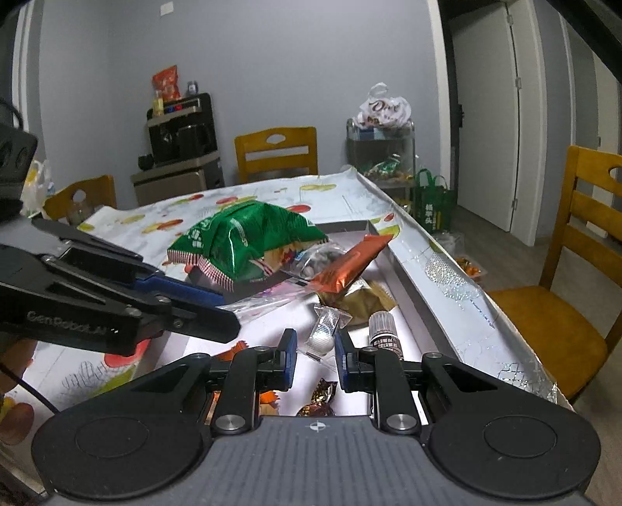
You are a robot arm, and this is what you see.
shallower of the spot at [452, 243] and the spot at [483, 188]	The spot at [452, 243].
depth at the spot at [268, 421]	0.06 meters.
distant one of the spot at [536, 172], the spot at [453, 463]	The spot at [536, 172].
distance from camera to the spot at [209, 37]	1.18 meters.
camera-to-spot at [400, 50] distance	1.26 meters.
